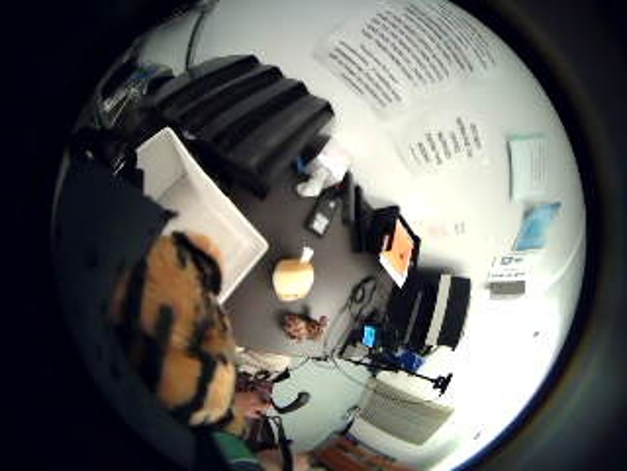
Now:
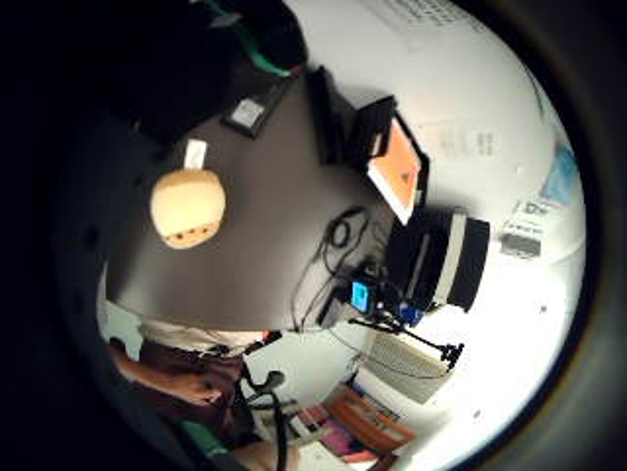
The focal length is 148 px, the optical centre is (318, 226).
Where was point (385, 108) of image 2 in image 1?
[392, 215]
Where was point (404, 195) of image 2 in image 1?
[400, 268]
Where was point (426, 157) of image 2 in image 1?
[417, 238]
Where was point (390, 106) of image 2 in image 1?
[396, 212]
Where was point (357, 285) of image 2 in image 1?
[367, 328]
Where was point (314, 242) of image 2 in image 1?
[344, 299]
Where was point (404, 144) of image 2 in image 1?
[403, 233]
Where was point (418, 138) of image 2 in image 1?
[413, 227]
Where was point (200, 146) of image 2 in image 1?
[309, 250]
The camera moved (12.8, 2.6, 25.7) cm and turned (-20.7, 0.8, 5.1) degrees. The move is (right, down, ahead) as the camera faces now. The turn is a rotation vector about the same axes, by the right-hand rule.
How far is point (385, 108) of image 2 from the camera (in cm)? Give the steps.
Match in image 1: (392, 215)
Lens distortion: too large to triangulate
Depth: about 31.2 cm
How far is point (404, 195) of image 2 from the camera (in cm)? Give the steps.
Match in image 1: (400, 268)
Lens distortion: too large to triangulate
Depth: about 45.7 cm
